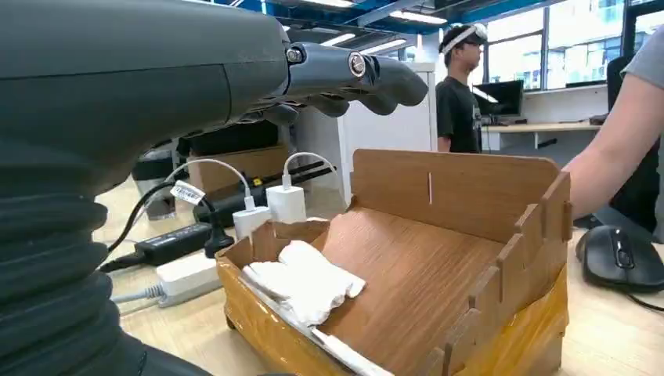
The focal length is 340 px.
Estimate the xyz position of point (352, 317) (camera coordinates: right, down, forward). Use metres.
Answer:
(0.015, 0.087, 0.232)

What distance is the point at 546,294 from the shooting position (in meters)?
0.181

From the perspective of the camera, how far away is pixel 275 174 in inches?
30.24

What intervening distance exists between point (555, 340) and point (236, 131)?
26.77 inches

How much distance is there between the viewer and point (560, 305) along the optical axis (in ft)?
0.638

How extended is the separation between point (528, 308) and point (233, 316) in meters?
0.203

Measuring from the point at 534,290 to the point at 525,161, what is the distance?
77 millimetres

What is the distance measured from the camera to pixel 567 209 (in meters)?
0.191

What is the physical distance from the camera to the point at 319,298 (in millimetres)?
235

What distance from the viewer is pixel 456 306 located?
212 millimetres

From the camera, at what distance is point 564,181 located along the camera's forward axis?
0.186 metres

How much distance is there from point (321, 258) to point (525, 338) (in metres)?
0.152

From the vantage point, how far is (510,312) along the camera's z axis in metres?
0.166

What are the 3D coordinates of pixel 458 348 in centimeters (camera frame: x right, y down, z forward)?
(5.2, 6.5, 13.8)

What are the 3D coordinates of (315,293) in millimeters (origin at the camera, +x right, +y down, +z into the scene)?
(-11, 73, 240)

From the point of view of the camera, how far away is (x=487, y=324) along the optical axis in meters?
0.153
